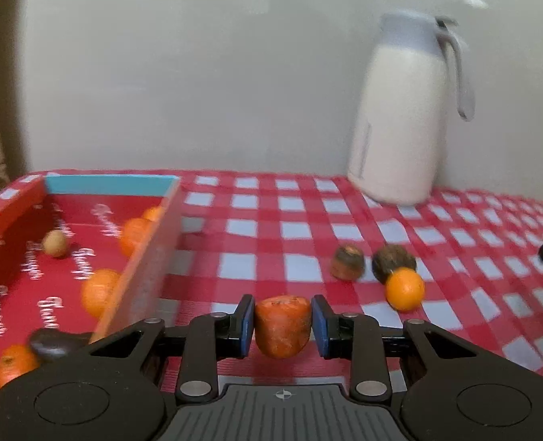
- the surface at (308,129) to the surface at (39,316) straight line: 43.9 centimeters.
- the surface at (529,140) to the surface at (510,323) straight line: 53.0 centimeters.
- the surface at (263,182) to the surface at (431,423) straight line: 39.1 centimeters.
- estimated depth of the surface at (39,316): 16.7 centimeters.
